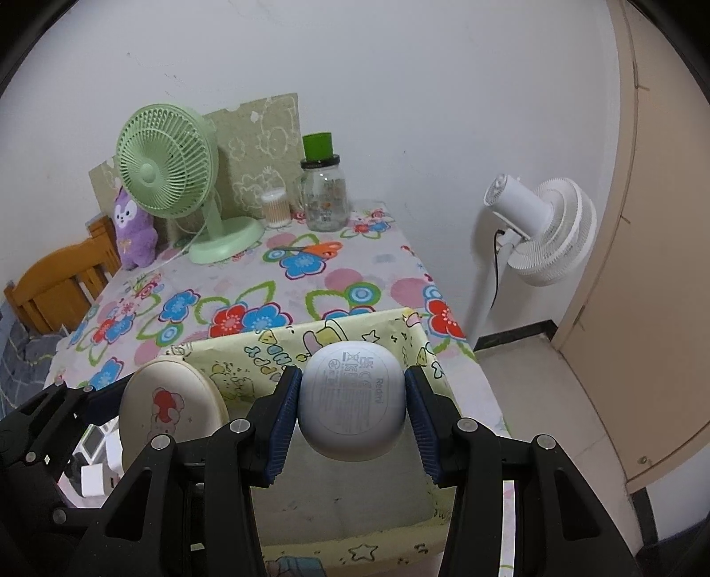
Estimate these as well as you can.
<question>depth check: the yellow storage box at (249, 355) vs the white earbud case at (353, 400), which is farther
Use a full sentence.</question>
<answer>Given the yellow storage box at (249, 355) and the white earbud case at (353, 400), the farther one from the lens is the yellow storage box.</answer>
<question>depth check: point (530, 247) vs point (296, 521), which is farther
Use a full sentence.</question>
<answer>Given point (530, 247) and point (296, 521), the farther one from the lens is point (530, 247).</answer>
<question>depth check: point (202, 353) vs point (330, 200), which is farther
Use a full sentence.</question>
<answer>Given point (202, 353) and point (330, 200), the farther one from the lens is point (330, 200).</answer>
